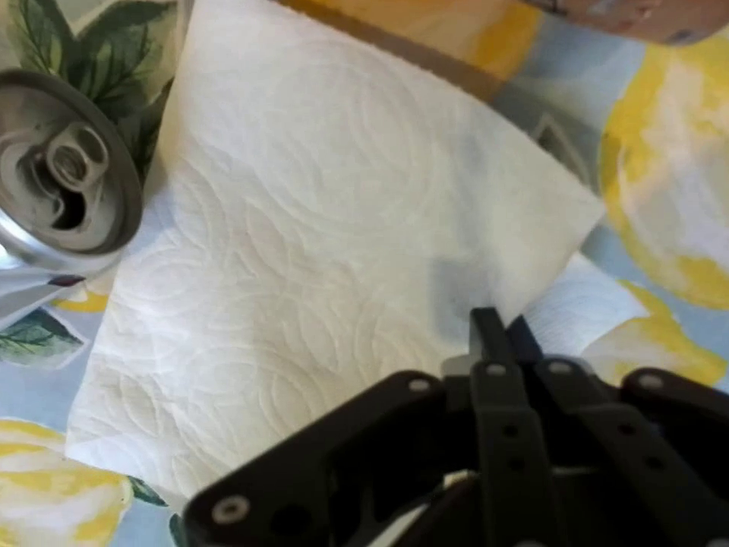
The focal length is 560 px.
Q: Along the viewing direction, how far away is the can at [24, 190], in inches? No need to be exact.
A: 6 in.
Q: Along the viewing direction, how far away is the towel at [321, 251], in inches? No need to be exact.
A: 7 in.
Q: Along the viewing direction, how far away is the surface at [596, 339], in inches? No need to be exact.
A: 7 in.
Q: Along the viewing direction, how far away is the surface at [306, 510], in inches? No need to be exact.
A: 3 in.
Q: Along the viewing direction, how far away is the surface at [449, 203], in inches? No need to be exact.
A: 6 in.
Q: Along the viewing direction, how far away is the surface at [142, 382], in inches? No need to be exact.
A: 8 in.
